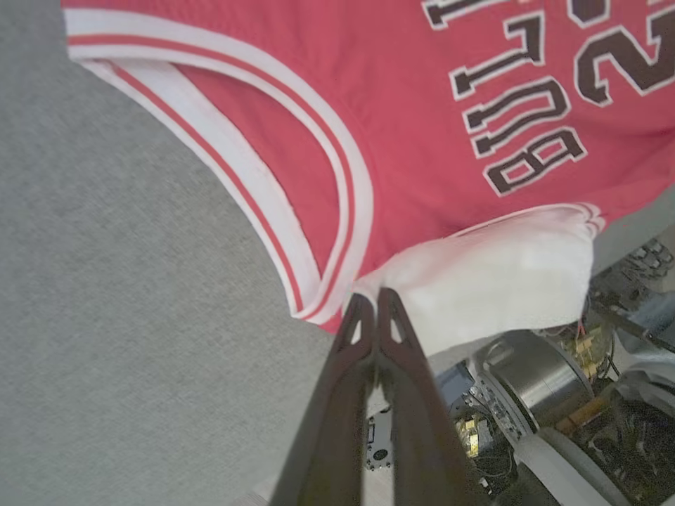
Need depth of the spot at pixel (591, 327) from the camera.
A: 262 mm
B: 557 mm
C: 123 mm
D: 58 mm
B
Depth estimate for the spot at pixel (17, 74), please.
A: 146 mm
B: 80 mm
A
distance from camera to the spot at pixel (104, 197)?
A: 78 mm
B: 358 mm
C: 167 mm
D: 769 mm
C
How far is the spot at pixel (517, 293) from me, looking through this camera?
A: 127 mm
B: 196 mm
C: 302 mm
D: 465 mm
A
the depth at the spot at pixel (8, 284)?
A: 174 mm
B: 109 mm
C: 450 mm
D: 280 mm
A
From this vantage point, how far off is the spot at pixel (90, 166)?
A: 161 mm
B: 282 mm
A
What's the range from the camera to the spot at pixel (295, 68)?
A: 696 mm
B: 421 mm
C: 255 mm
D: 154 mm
D
